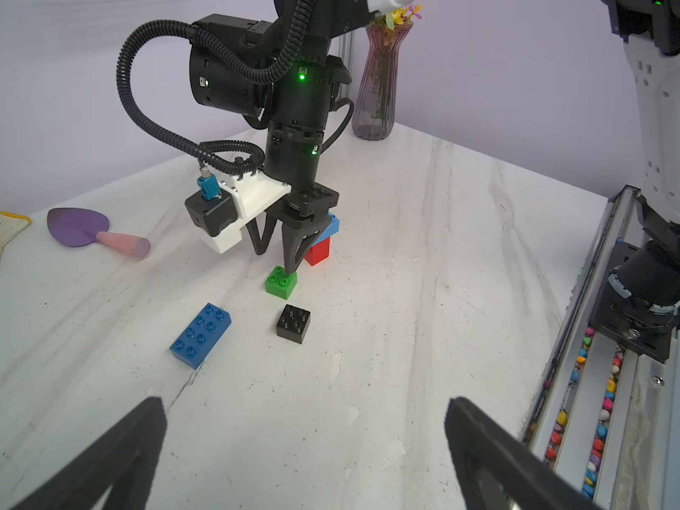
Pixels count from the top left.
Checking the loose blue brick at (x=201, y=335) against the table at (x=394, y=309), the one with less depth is the loose blue brick.
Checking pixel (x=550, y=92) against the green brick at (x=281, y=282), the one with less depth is the green brick at (x=281, y=282).
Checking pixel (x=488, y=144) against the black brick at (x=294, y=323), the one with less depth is the black brick at (x=294, y=323).
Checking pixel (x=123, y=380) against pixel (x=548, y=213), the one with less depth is pixel (x=123, y=380).
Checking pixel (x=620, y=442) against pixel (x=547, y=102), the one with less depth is pixel (x=620, y=442).
